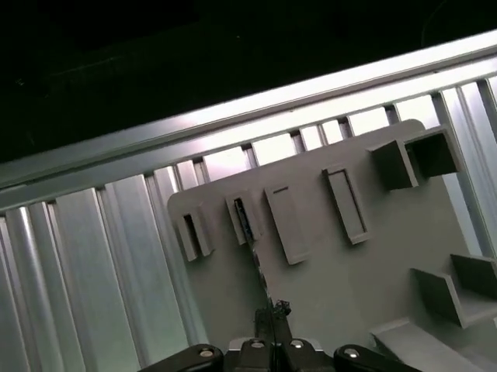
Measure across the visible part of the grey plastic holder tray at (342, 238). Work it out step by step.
Physical size ≈ 20.7 cm
Opposite edges: (192, 285), (460, 229)
Apparent size = sqrt((460 - 192)^2 + (285 - 229)^2) = 274 px
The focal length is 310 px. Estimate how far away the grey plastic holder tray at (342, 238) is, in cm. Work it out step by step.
Depth = focal length * physical size / apparent size = 310 * 20.7 / 274 = 23.4 cm
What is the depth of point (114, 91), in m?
1.017
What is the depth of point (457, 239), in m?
0.232
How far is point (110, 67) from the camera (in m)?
1.021
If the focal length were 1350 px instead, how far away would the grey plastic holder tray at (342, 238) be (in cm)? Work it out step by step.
Depth = focal length * physical size / apparent size = 1350 * 20.7 / 274 = 102.0 cm
